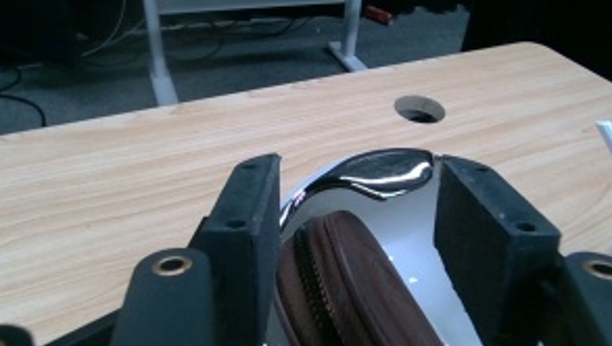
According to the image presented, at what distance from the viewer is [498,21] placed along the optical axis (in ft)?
4.165

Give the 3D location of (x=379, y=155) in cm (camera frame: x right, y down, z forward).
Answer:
(3.0, -0.7, 18.6)

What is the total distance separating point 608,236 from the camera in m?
0.322

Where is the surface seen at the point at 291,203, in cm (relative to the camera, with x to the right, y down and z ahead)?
(-0.6, 1.2, 17.6)

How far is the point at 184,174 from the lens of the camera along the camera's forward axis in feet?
1.135

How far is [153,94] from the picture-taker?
1.657m

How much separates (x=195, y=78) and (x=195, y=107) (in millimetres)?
1384

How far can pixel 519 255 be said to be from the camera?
73 millimetres

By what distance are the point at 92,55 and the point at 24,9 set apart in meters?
0.450

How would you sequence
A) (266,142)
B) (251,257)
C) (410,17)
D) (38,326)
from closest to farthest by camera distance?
(251,257) < (38,326) < (266,142) < (410,17)

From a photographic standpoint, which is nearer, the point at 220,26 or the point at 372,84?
the point at 372,84

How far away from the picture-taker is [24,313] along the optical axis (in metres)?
0.252

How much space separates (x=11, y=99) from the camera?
157.6 cm

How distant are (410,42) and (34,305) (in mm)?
2079

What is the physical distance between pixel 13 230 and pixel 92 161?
3.00 inches

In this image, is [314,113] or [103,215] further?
[314,113]

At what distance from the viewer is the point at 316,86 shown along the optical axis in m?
0.456

